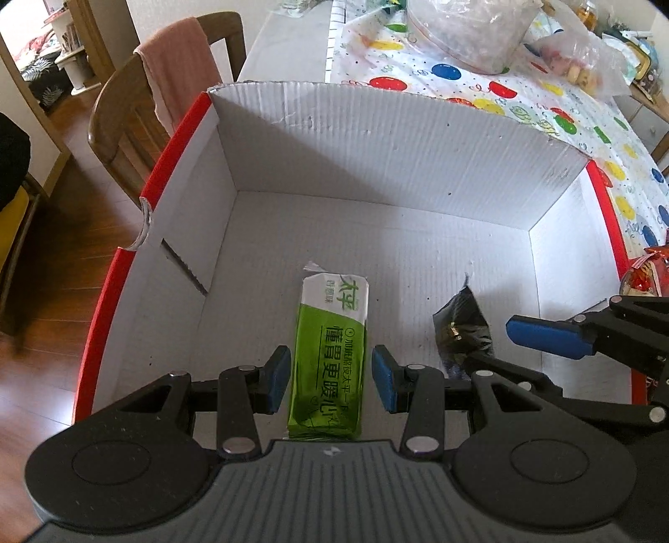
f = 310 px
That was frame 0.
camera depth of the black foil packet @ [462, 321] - 17 centimeters
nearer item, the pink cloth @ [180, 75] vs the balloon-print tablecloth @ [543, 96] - the balloon-print tablecloth
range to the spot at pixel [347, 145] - 21 centimeters
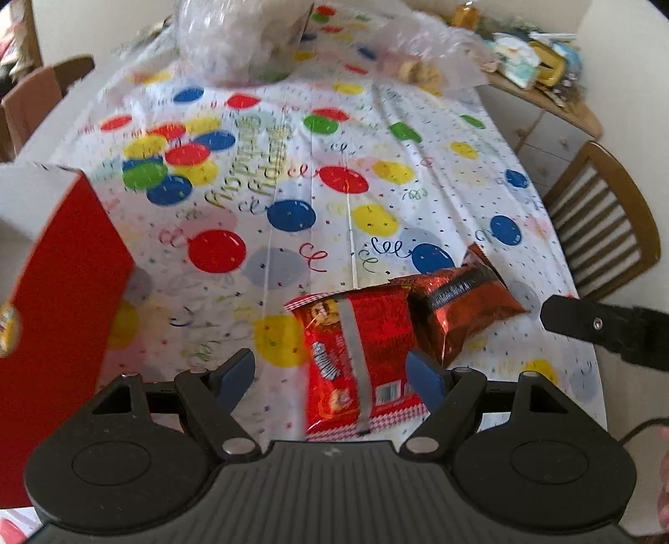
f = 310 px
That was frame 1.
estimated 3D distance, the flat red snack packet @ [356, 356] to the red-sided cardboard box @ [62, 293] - 19 centimeters
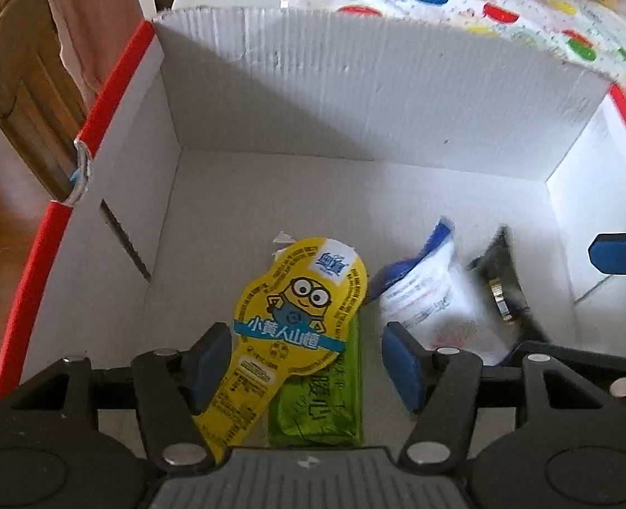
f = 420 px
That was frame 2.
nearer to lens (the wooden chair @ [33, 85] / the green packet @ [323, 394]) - the green packet
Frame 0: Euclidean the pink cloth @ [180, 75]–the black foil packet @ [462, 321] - 62 centimeters
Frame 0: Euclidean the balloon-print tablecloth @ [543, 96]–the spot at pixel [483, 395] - 54 centimeters
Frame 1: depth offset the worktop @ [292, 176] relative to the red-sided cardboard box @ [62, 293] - 17 centimeters
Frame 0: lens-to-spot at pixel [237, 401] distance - 8 centimeters
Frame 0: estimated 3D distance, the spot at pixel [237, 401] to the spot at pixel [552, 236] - 26 centimeters
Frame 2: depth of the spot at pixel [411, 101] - 23 centimeters
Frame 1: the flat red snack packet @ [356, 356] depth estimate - 20 centimeters
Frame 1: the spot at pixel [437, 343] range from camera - 22 centimeters
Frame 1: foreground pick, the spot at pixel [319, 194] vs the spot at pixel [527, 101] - the spot at pixel [319, 194]
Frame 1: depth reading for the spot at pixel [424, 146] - 38 centimeters
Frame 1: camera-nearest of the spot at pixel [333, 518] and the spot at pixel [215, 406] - the spot at pixel [333, 518]
